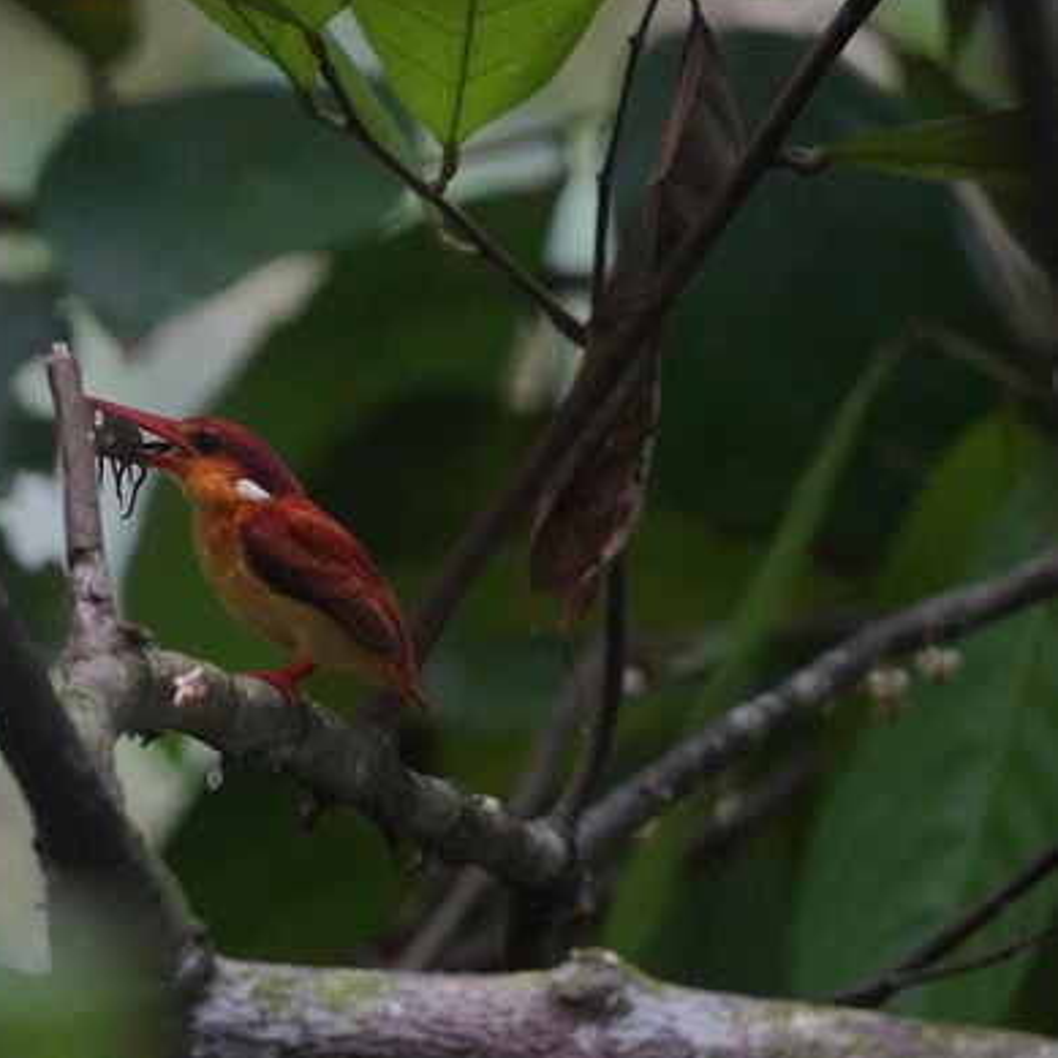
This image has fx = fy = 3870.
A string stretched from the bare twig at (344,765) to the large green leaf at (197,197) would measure 0.55 meters.
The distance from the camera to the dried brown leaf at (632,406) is 1.05 meters.
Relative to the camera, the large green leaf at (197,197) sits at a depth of 1.50 meters.
